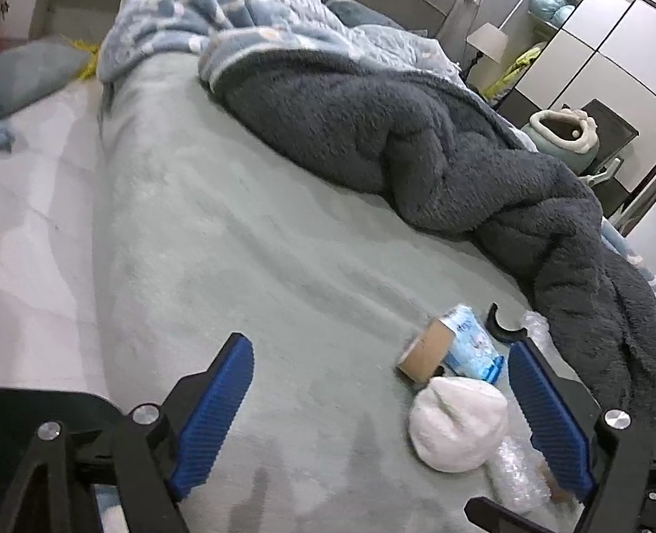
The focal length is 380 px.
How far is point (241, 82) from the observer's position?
0.384 metres

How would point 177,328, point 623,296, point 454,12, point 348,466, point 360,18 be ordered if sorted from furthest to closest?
point 454,12 > point 360,18 > point 623,296 > point 177,328 > point 348,466

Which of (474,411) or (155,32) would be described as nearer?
(474,411)

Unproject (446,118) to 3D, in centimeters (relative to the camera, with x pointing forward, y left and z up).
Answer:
(43.7, -15.0, 19.0)

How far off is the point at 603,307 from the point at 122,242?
58.2 centimetres

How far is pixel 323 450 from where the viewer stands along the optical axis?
20.1 centimetres

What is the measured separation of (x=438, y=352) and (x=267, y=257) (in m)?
0.146

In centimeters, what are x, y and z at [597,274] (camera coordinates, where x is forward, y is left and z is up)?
(39.9, -35.0, -1.7)

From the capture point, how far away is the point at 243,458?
0.189 metres

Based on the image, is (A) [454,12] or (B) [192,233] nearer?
(B) [192,233]

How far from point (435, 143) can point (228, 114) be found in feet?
0.811

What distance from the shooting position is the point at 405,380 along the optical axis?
262mm

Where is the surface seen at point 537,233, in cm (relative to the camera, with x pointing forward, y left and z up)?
(41.1, -25.8, 3.9)

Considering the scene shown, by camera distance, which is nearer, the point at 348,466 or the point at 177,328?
the point at 348,466

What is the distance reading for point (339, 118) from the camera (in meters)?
0.364

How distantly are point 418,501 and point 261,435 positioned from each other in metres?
0.103

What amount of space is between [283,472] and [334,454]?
33 mm

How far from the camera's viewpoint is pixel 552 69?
186.1cm

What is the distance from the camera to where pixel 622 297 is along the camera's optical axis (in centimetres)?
42.0

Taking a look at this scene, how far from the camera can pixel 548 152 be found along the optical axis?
1.562 meters

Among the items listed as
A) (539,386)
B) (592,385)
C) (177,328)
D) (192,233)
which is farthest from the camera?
(592,385)

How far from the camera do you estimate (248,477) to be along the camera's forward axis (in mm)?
183

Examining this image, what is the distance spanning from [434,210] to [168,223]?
293mm
